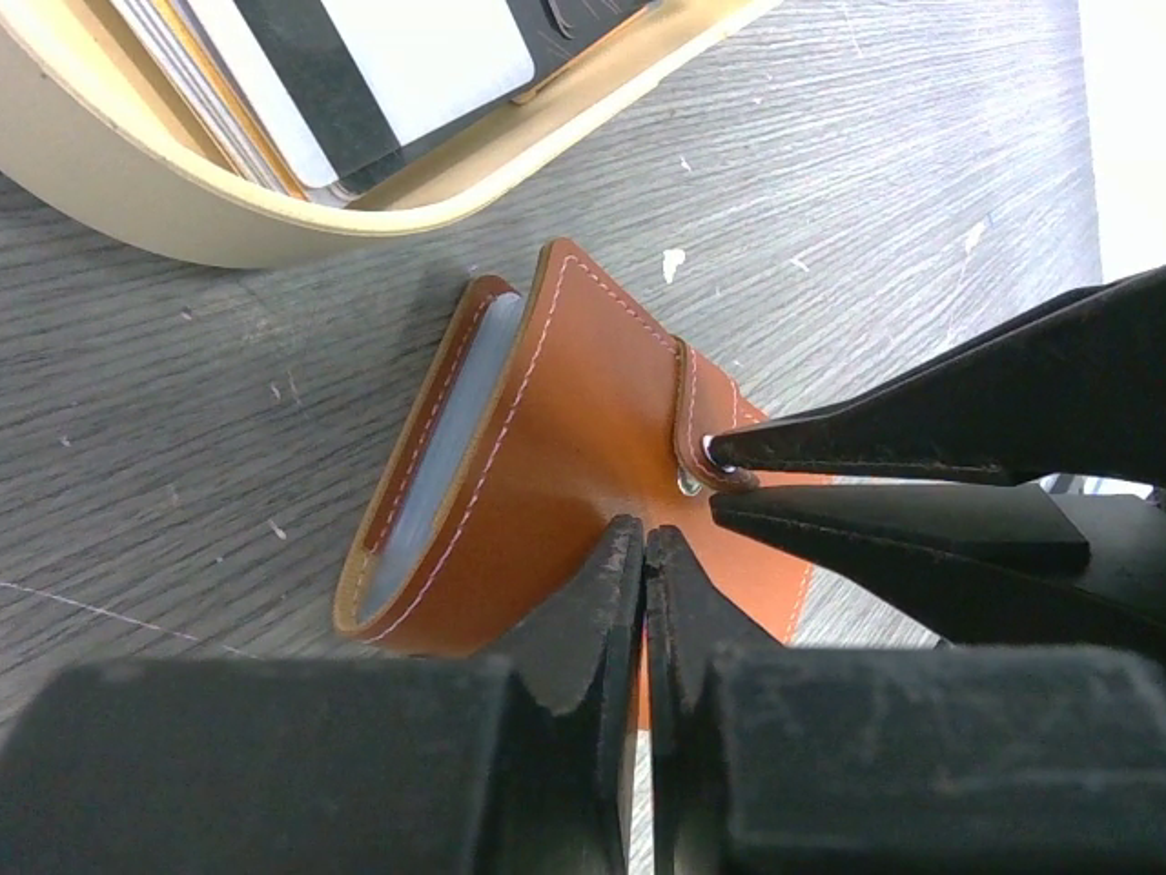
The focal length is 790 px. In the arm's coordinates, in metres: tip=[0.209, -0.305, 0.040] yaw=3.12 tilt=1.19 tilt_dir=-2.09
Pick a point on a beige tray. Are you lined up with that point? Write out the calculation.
Beige tray: pixel (31, 72)
Where the gripper would land if it went straight down: (638, 536)
Error right in the picture ≈ -0.098 m
Error up in the picture ≈ 0.043 m
Picture right, in the arm's axes = (cos(yaw), sin(yaw)) = (cos(3.12), sin(3.12)) = (-1.000, 0.022)
Picture up, in the arm's axes = (-sin(yaw), cos(yaw)) = (-0.022, -1.000)
Move = error right * picture right + error up * picture up = -0.098 * (-1.000, 0.022) + 0.043 * (-0.022, -1.000) = (0.097, -0.045) m
New position = tip + move = (0.209, -0.305) + (0.097, -0.045) = (0.306, -0.350) m
Length of the move = sqrt(0.097^2 + (-0.045)^2) = 0.107 m
Lined up (within 0.02 m)? 0.107 >= 0.02, so no
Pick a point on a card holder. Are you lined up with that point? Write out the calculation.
Card holder: pixel (605, 400)
Where the gripper would land if it went straight down: (638, 536)
Error right in the picture ≈ -0.009 m
Error up in the picture ≈ 0.025 m
Picture right, in the arm's axes = (cos(yaw), sin(yaw)) = (cos(3.12), sin(3.12)) = (-1.000, 0.022)
Picture up, in the arm's axes = (-sin(yaw), cos(yaw)) = (-0.022, -1.000)
Move = error right * picture right + error up * picture up = -0.009 * (-1.000, 0.022) + 0.025 * (-0.022, -1.000) = (0.008, -0.025) m
New position = tip + move = (0.209, -0.305) + (0.008, -0.025) = (0.217, -0.330) m
Length of the move = sqrt(0.008^2 + (-0.025)^2) = 0.026 m
Lined up (within 0.02 m)? 0.026 >= 0.02, so no
